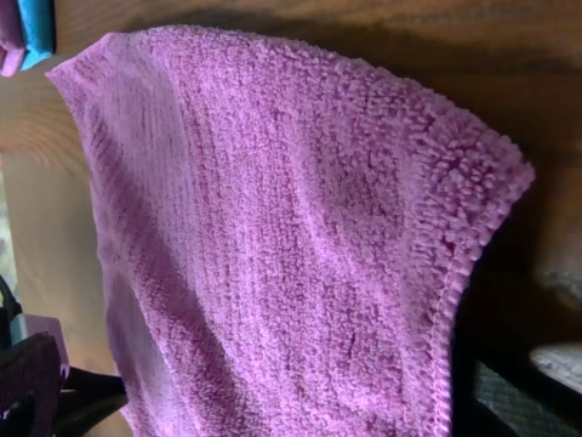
<question>What's the image-vertical offset of the purple cloth at (307, 192) from the gripper's line in the wrist camera in cm?</question>
<answer>2.9 centimeters up in the wrist view.</answer>
<question>In the image, to point at the blue cloth at (36, 17), up or down for the end effector?</question>
<answer>Looks like up.</answer>
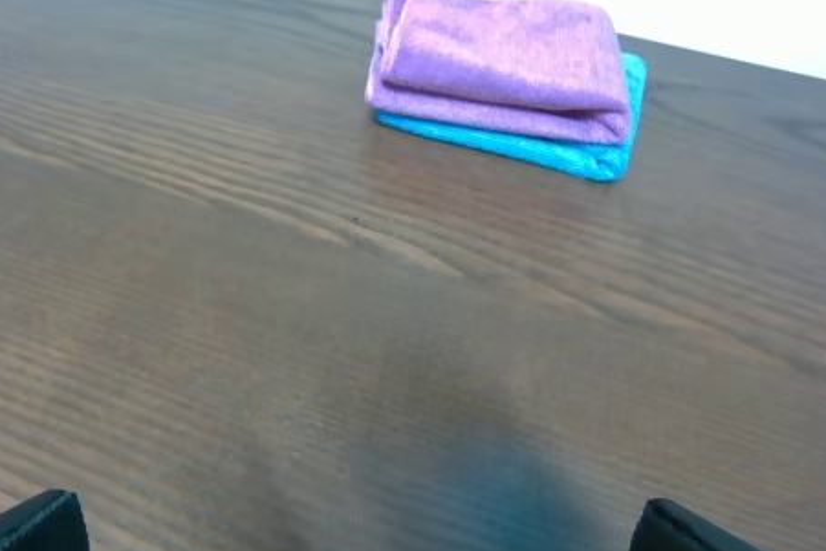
<question>What's the image-vertical offset of the purple cloth at (502, 64) from the gripper's line in the wrist camera in cm?</question>
<answer>5.1 centimeters up in the wrist view.</answer>
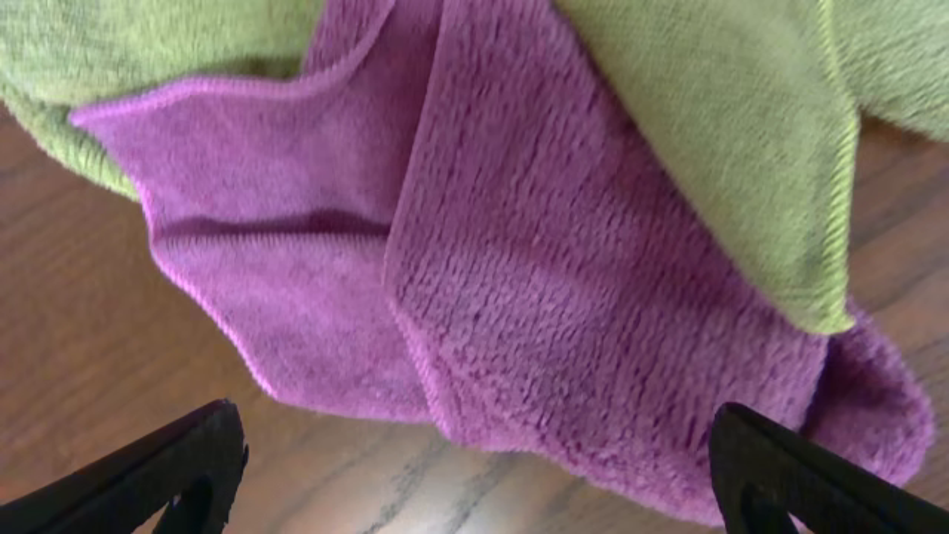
<question>What's the image-vertical offset of the green cloth at (91, 51) from the gripper's line in the wrist camera in cm?</question>
<answer>7.0 centimeters up in the wrist view.</answer>
